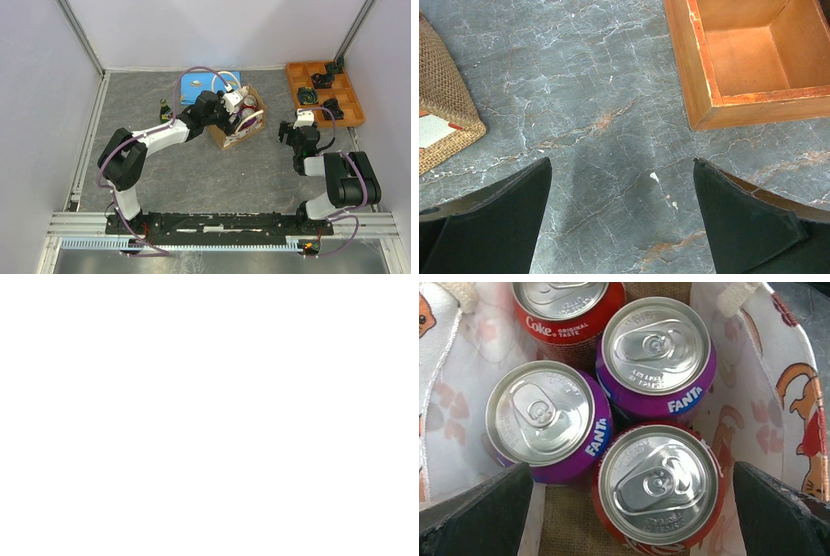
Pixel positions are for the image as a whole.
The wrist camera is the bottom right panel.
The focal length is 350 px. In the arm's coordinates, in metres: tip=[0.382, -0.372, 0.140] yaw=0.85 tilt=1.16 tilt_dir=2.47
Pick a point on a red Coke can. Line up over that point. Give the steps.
Red Coke can: at (566, 283)
Spot straight below the gripper: (632, 472)
Gap right in the picture ≈ -0.035 m
Gap up in the picture ≈ 0.099 m
Picture right, in the arm's axes = (cos(yaw), sin(yaw)) = (cos(0.85), sin(0.85)) = (0.660, 0.751)
Picture up, in the arm's axes = (-sin(yaw), cos(yaw)) = (-0.751, 0.660)
Move = gap right · picture right + gap up · picture up = -0.035 · (0.660, 0.751) + 0.099 · (-0.751, 0.660) = (-0.097, 0.039) m
New position = tip + move = (0.382, -0.372) + (-0.097, 0.039) = (0.285, -0.333) m
Distance to move = √((-0.097)² + 0.039²) = 0.105 m
Lined up already (within 0.02 m)? 0.105 ≥ 0.02, so no
